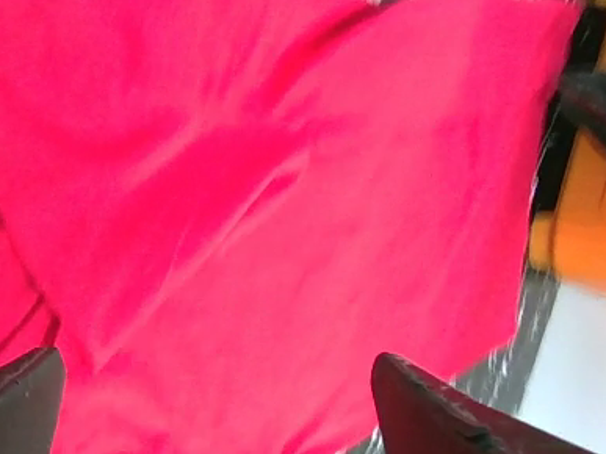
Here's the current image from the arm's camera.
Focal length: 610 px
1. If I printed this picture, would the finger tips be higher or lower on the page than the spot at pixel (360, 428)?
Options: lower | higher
higher
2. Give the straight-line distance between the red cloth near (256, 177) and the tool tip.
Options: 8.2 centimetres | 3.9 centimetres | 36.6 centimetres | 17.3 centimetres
17.3 centimetres
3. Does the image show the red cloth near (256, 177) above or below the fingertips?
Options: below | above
above
